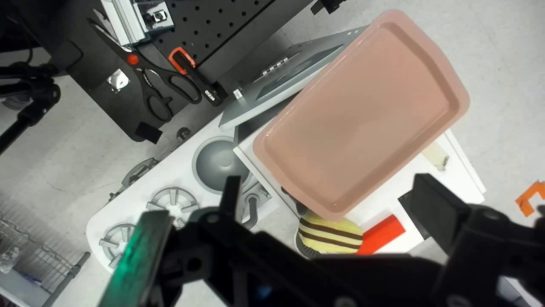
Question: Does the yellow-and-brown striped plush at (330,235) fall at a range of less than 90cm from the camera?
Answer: Yep.

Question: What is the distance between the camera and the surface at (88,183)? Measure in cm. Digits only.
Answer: 128.5

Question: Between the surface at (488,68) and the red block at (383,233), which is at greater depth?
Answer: surface at (488,68)

